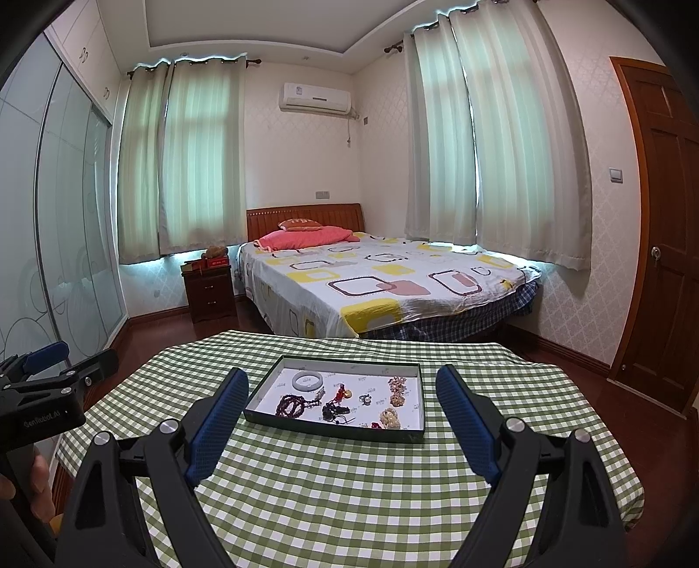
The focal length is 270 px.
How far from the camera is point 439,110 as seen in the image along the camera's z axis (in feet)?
5.51

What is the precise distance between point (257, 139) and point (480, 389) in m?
2.90

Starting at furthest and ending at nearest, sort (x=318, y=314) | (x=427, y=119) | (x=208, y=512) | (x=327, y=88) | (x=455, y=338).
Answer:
1. (x=327, y=88)
2. (x=427, y=119)
3. (x=455, y=338)
4. (x=318, y=314)
5. (x=208, y=512)

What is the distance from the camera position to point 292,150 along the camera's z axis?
2.59 meters

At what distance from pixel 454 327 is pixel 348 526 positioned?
95.3 cm

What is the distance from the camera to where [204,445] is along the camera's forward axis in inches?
2.81

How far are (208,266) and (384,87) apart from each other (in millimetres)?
2627

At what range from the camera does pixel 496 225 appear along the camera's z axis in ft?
5.14

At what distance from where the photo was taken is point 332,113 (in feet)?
8.63

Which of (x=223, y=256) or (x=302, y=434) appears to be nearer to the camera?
(x=302, y=434)

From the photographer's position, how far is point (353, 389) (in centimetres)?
55.4

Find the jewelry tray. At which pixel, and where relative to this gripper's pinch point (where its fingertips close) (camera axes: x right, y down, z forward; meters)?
(257, 400), offset (-0.171, 0.168, 0.377)

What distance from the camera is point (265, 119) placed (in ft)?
7.61

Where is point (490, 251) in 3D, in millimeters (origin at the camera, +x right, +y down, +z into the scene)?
(1121, -363, 1745)

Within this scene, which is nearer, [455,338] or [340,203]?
[455,338]

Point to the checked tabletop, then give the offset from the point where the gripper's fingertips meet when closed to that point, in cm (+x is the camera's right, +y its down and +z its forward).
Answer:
(350, 480), offset (1.4, 23.1, 20.4)

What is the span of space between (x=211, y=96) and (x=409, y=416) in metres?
3.06

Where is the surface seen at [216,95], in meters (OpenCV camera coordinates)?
(-1.260, -2.092, 1.908)

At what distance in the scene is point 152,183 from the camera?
1859 mm
